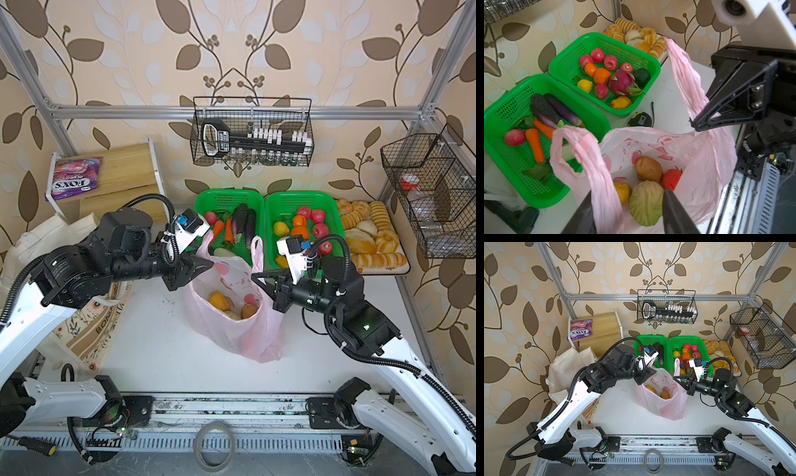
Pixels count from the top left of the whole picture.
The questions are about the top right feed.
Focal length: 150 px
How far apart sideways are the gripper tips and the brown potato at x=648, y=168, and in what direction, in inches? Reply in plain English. Centering the tool tip on the brown potato at x=648, y=168 calls for a sideways translation of 1.9in to the right.
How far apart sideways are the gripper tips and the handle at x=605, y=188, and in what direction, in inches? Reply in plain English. Centering the tool tip on the handle at x=605, y=188 calls for a sideways translation of 0.5in to the left.
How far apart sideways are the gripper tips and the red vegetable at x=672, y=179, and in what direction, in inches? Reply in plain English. Centering the tool tip on the red vegetable at x=672, y=179 calls for a sideways translation of 4.0in to the right.
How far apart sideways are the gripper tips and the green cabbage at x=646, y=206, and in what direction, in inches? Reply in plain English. Centering the tool tip on the green cabbage at x=646, y=206 calls for a sideways translation of 1.4in to the right.
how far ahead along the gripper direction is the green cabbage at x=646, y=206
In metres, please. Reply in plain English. To be level with the green cabbage at x=646, y=206, the gripper must still advance 0.158m.
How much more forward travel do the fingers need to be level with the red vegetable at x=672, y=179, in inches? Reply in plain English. Only counting the approach direction, the red vegetable at x=672, y=179 is forward of the fingertip plane by 7.8in.
